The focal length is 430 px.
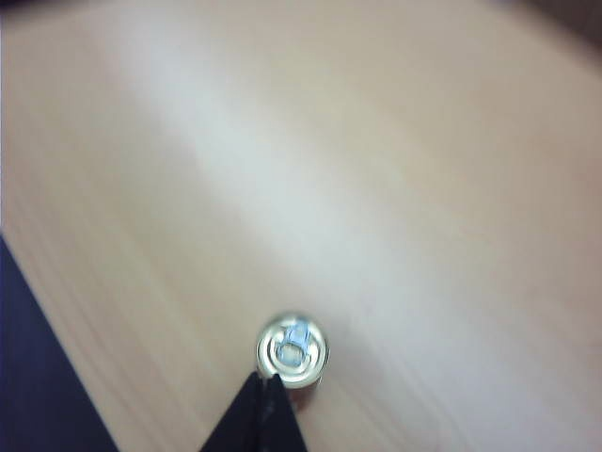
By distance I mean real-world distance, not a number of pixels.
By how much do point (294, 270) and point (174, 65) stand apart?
33.5cm

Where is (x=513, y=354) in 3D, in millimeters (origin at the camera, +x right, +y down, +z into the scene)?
(192, 120, 399)

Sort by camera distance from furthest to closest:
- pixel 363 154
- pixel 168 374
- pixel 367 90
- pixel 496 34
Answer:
pixel 496 34
pixel 367 90
pixel 363 154
pixel 168 374

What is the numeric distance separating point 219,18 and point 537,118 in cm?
47.3

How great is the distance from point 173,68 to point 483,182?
0.419 meters

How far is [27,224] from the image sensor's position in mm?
420

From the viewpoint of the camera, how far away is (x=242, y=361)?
369mm

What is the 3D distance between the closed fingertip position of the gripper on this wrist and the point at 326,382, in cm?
28.9

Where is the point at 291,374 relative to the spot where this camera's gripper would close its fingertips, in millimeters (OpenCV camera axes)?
(-2, 69, 208)

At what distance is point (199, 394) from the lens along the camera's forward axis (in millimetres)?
351

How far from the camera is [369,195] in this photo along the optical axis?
48.4 cm

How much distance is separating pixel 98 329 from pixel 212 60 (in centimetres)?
37.7

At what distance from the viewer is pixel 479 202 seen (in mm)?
495

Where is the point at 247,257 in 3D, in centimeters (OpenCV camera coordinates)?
(-5.8, 3.3, 42.5)

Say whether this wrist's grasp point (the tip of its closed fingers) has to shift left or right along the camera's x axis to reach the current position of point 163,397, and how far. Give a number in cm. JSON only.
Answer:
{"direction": "left", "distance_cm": 10.7}

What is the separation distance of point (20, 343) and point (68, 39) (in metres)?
0.415

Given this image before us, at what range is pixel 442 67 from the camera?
0.625 m

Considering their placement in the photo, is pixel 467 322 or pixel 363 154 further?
pixel 363 154

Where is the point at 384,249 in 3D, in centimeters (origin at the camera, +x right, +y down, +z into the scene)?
(8.2, 2.6, 44.7)

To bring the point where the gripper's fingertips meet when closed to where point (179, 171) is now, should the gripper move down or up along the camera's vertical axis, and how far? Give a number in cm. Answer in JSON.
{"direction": "up", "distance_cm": 9.5}

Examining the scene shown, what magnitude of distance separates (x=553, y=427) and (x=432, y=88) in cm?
43.1

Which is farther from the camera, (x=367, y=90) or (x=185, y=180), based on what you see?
(x=367, y=90)

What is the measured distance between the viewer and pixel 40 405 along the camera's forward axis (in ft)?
1.097

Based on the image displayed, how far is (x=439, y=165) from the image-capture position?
52.1cm

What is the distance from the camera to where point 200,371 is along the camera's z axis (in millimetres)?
361

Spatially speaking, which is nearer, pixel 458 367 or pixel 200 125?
pixel 458 367

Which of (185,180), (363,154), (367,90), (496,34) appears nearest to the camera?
(185,180)
